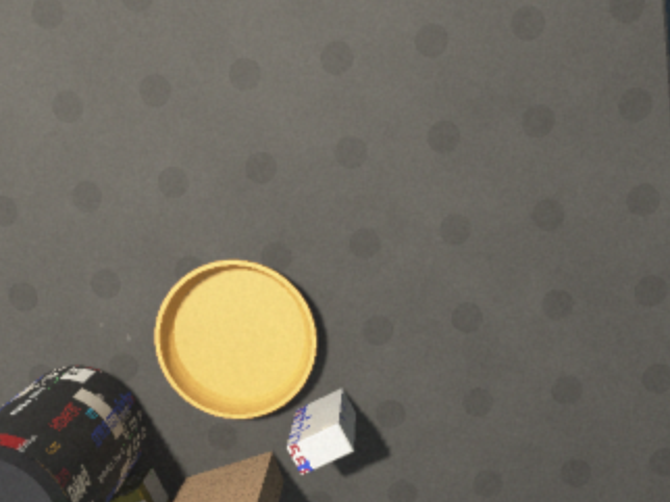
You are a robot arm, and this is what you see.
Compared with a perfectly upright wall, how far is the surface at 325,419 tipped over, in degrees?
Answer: 1
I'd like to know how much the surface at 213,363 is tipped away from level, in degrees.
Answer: 0
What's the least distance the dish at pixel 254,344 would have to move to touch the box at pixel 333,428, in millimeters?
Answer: 9
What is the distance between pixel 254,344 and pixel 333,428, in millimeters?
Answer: 71
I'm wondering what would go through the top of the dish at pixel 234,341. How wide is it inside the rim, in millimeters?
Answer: 73
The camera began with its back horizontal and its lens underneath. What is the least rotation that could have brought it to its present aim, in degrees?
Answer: 8
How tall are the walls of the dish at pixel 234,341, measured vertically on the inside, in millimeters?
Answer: 14
